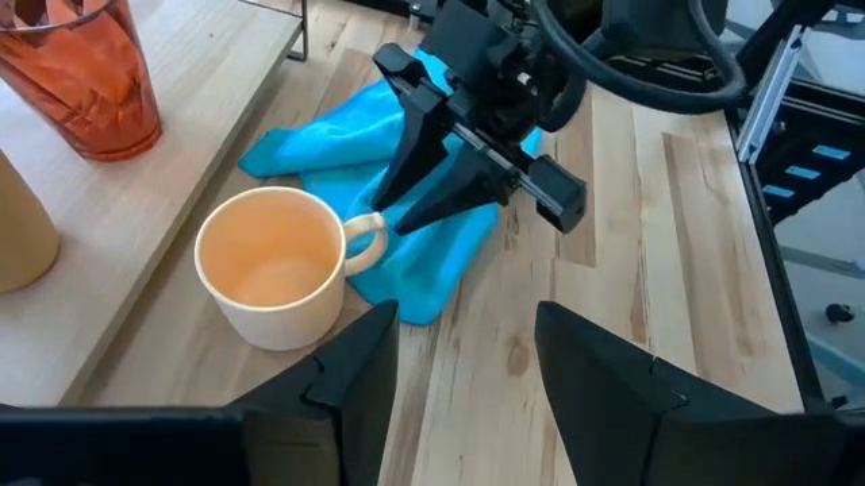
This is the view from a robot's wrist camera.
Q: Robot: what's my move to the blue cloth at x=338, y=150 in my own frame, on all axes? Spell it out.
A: left by four inches / up by zero inches / forward by twelve inches
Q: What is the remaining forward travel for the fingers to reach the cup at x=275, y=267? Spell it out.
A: eight inches
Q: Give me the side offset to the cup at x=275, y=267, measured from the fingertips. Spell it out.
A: left by five inches
